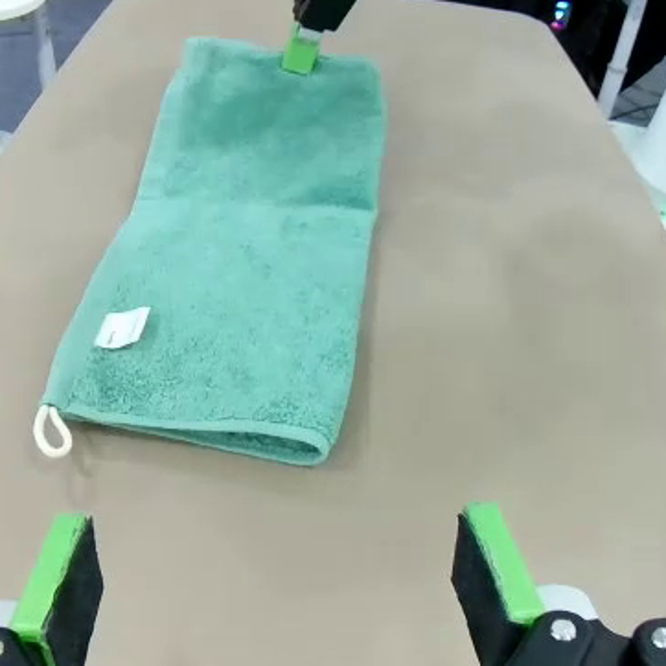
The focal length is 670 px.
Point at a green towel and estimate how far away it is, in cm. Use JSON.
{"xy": [243, 240], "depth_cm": 47.1}
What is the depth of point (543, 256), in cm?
48.1
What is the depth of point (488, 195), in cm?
52.8
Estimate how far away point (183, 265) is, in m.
0.454
